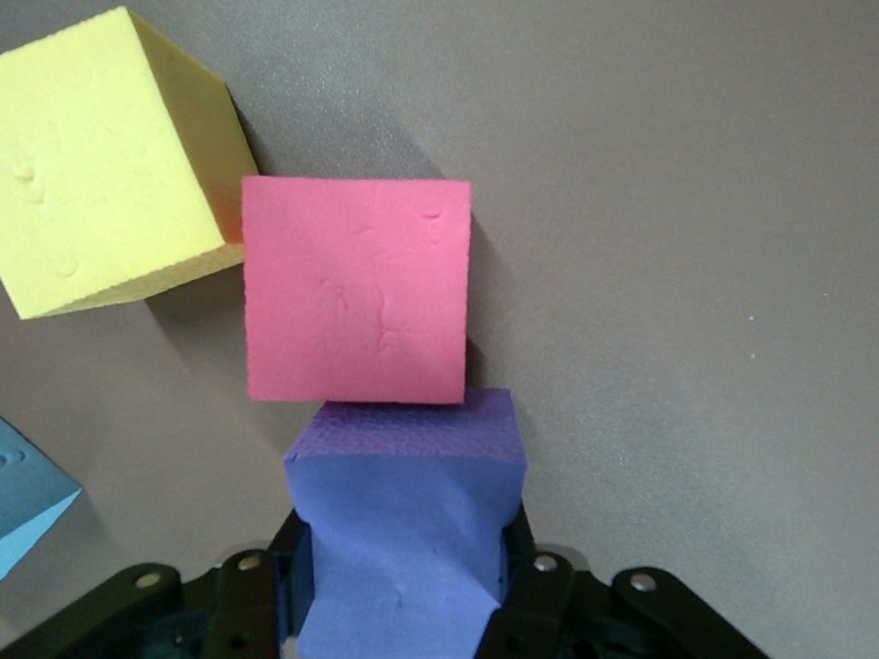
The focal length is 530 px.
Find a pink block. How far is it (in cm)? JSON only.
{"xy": [355, 264], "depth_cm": 13.9}
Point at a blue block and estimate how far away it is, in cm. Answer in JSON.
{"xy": [407, 490], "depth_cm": 13.2}
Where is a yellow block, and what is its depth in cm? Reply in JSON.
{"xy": [127, 158], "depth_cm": 13.5}
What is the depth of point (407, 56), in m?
0.19
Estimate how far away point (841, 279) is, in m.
0.20
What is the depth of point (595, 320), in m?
0.20
